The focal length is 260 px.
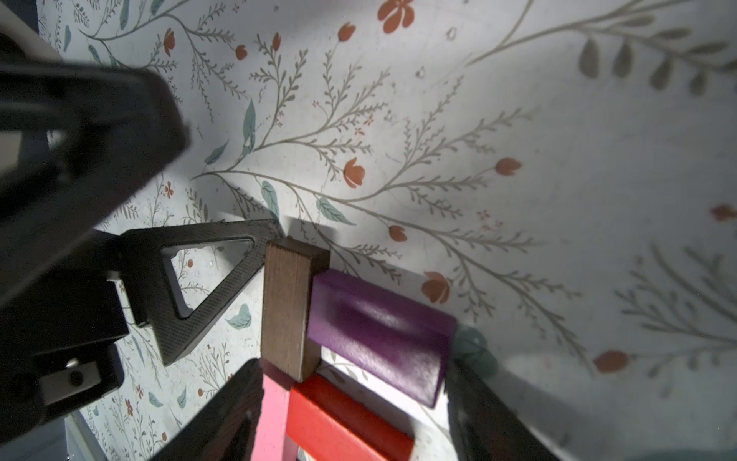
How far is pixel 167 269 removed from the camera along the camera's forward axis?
12.5 cm

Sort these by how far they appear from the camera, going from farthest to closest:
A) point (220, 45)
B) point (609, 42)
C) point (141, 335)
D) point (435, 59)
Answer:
point (141, 335)
point (220, 45)
point (435, 59)
point (609, 42)

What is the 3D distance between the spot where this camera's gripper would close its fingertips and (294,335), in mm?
41

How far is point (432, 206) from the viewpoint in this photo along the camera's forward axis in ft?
0.32

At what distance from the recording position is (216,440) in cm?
6.5

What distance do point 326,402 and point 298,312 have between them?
1.74 inches

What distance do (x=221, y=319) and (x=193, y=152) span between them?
108 mm

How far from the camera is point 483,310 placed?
0.09 m

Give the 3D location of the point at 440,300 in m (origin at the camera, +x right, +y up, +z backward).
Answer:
(0.032, -0.027, -0.100)

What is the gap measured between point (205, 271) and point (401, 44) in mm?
176

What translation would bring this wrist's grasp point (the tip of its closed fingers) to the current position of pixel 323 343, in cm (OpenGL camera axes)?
(-1.6, 0.2, -1.9)

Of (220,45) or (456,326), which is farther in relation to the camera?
(220,45)

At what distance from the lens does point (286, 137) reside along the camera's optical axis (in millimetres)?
132

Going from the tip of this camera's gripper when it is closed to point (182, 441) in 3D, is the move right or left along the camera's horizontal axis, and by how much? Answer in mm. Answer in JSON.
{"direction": "left", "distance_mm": 42}

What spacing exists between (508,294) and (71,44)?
0.45m

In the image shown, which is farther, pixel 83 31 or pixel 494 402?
pixel 83 31

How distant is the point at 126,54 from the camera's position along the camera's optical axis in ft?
0.70

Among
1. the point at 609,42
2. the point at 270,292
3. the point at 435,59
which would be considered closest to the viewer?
the point at 609,42

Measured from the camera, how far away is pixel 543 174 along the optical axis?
80mm

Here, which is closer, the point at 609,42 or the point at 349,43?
the point at 609,42

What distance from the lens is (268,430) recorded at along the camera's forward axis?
0.14m

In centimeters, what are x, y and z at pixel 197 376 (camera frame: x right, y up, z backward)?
(-12.4, -11.0, -20.2)

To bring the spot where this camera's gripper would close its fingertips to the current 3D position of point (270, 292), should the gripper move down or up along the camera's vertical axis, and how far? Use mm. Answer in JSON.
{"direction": "up", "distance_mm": 20}

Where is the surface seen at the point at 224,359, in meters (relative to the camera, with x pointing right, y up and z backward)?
(-0.092, -0.087, -0.180)

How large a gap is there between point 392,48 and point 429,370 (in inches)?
4.40

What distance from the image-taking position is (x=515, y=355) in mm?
88

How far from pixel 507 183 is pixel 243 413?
108 mm
